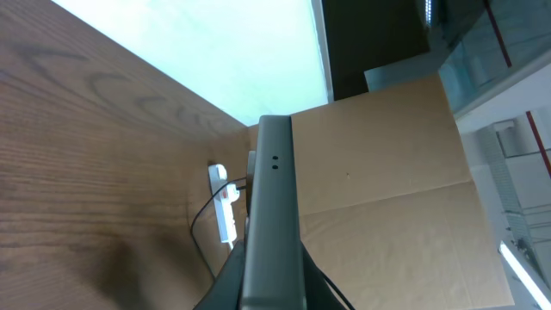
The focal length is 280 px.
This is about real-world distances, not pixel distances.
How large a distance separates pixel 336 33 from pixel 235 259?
2.445 feet

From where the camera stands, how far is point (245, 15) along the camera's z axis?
51.6 cm

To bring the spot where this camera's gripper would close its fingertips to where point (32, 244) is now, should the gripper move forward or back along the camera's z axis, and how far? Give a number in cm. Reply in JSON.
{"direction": "forward", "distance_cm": 20.3}

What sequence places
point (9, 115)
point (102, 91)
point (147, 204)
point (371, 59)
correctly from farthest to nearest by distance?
point (371, 59) > point (147, 204) > point (102, 91) > point (9, 115)

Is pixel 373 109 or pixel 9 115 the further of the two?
pixel 373 109

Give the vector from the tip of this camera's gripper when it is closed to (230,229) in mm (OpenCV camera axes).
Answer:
(-125, 162, 645)

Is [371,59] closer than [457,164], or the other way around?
[371,59]

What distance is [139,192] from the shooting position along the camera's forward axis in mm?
479

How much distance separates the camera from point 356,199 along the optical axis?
1044 mm

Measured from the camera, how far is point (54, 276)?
1.027 feet

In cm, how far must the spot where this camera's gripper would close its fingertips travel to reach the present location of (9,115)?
37.1

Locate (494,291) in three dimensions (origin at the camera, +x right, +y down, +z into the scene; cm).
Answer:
(70.7, 44.4, 90.3)

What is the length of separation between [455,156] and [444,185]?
109 mm

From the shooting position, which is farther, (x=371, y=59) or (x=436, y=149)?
(x=436, y=149)

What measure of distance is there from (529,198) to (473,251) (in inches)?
109.20

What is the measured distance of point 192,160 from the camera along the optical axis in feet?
2.24

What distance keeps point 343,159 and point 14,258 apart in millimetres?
951

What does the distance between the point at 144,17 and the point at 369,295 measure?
1.06m

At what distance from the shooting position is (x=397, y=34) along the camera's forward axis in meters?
0.81

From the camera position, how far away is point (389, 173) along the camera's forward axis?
3.361 ft

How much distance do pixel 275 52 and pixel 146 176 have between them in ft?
1.33

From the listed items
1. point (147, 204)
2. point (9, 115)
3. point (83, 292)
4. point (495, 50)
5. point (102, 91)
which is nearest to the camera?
point (9, 115)

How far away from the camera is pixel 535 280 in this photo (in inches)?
106.04

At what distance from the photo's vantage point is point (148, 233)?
0.47 meters

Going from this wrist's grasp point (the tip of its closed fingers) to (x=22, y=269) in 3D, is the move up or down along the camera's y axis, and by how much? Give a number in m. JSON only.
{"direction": "down", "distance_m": 0.084}

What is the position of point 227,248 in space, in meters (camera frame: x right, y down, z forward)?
(-0.135, 0.251, 0.755)

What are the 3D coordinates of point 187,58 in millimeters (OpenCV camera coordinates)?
(-199, -213, 612)
